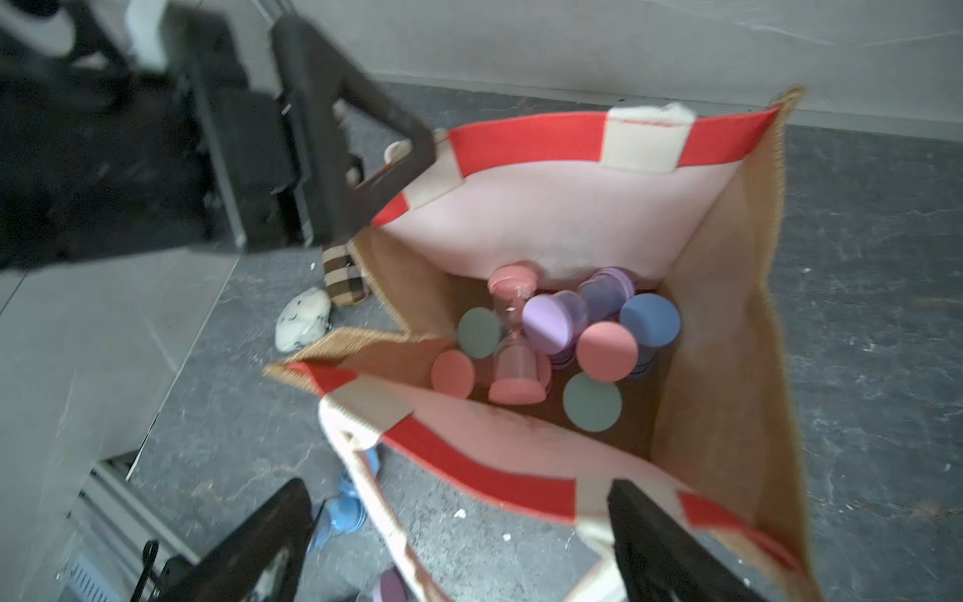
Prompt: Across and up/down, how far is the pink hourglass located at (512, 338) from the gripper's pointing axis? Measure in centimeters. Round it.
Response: Go 4 cm to the right and 6 cm down.

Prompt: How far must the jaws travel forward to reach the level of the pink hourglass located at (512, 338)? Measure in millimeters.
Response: About 174 mm along the axis.

